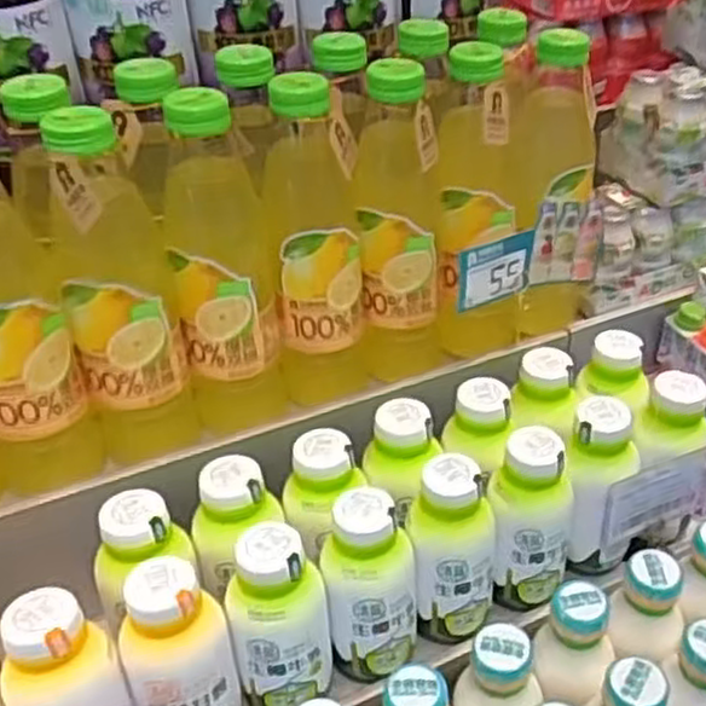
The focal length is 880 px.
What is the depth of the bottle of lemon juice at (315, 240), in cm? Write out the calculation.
Edges: (302, 71), (323, 402)
Real span ≈ 23.9 cm
Span in the image = √((323 − 302)² + (402 − 71)²) = 332 px
Distance from the camera = focal length × real span ÷ span in the image = 880 × 23.9 ÷ 332 = 63.3 cm
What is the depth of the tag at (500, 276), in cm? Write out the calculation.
Edges: (533, 230), (459, 312)
Real span ≈ 8.5 cm
Span in the image = √((533 − 459)² + (312 − 230)²) = 110 px
Distance from the camera = focal length × real span ÷ span in the image = 880 × 8.5 ÷ 110 = 68.0 cm
